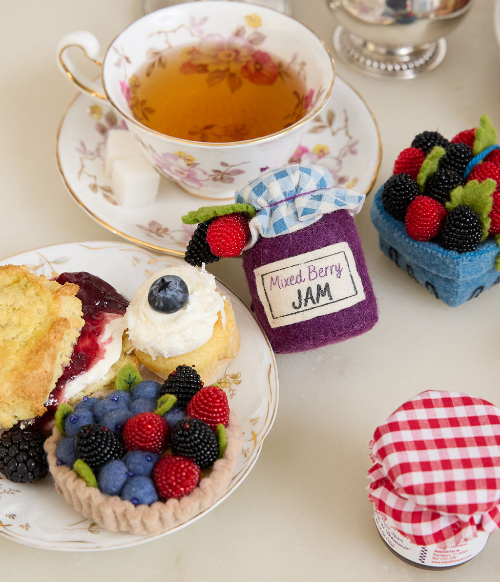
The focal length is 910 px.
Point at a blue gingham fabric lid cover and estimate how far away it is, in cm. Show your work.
Pixel: (293, 200)
Endpoints: (237, 202), (363, 194)
Size in pixels = √((363 − 237)² + (202 − 194)²) = 126 px
True size ≈ 5.0 cm
Depth = focal length × true size / size in pixels = 910 × 5.0 / 126 = 36.1 cm
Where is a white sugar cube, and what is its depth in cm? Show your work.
Pixel: (135, 182)
Endpoints: (128, 158), (141, 205)
Size in pixels = √((141 − 128)² + (205 − 158)²) = 49 px
True size ≈ 2.2 cm
Depth = focal length × true size / size in pixels = 910 × 2.2 / 49 = 40.9 cm
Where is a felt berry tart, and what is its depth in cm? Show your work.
Pixel: (144, 454)
Endpoints: (50, 468), (240, 440)
Size in pixels = √((240 − 50)² + (468 − 440)²) = 192 px
True size ≈ 6.6 cm
Depth = focal length × true size / size in pixels = 910 × 6.6 / 192 = 31.3 cm
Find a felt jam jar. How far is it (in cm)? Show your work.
Pixel: (305, 260)
Endpoints: (288, 166), (322, 344)
Size in pixels = √((322 − 288)² + (344 − 166)²) = 181 px
True size ≈ 7.1 cm
Depth = focal length × true size / size in pixels = 910 × 7.1 / 181 = 35.7 cm
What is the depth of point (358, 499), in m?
0.353
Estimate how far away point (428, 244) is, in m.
0.375
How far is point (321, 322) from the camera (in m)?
0.361
